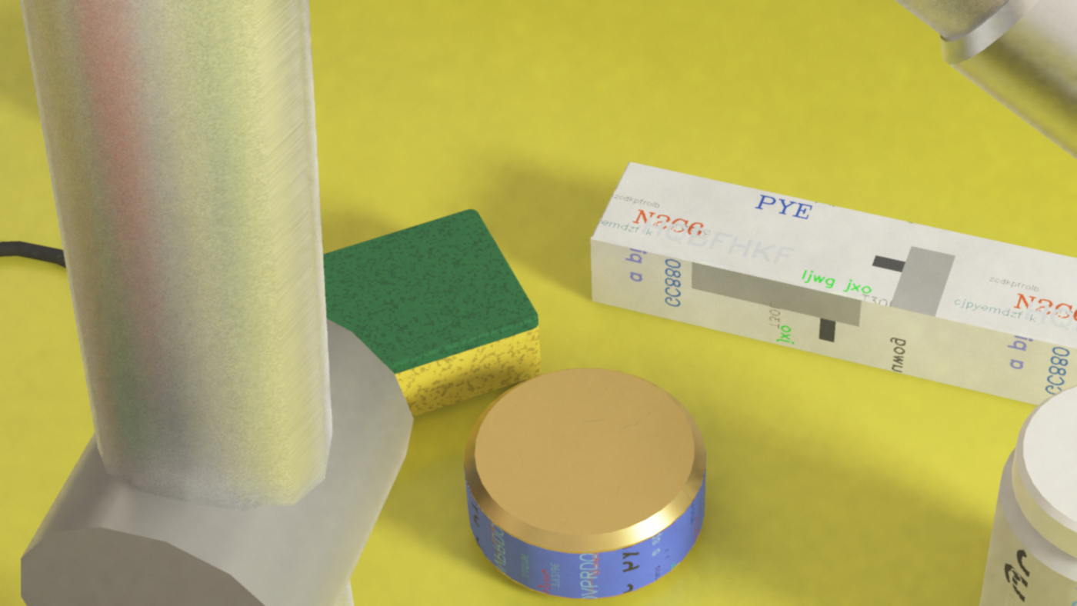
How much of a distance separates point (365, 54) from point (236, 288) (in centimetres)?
50.0

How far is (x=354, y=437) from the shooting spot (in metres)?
0.609

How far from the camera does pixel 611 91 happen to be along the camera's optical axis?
0.983m

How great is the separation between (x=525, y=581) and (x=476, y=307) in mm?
113

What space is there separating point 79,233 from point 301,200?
51mm

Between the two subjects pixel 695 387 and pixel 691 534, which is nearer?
pixel 691 534

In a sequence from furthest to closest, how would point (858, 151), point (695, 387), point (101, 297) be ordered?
point (858, 151)
point (695, 387)
point (101, 297)

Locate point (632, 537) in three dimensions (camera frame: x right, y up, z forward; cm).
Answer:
(3.2, -8.0, 77.0)

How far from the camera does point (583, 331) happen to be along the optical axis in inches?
34.76

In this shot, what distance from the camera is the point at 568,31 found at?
101.3cm

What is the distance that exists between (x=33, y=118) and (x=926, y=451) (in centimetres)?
41.4

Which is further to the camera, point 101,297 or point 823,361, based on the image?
point 823,361

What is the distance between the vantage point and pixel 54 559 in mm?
584

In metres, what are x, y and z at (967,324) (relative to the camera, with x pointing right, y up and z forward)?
(0.157, -0.008, 0.830)

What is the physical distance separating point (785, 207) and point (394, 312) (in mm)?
157

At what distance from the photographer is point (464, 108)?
3.211ft

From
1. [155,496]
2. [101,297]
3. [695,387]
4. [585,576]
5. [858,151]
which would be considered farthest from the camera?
[858,151]

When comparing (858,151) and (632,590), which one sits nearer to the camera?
(632,590)

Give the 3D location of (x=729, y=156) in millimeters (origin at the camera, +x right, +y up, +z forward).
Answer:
(80, 61, 951)

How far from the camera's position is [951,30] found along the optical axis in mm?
422

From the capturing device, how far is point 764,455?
83.5 cm

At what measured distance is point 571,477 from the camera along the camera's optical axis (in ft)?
2.577

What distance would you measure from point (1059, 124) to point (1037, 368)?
1.402 feet
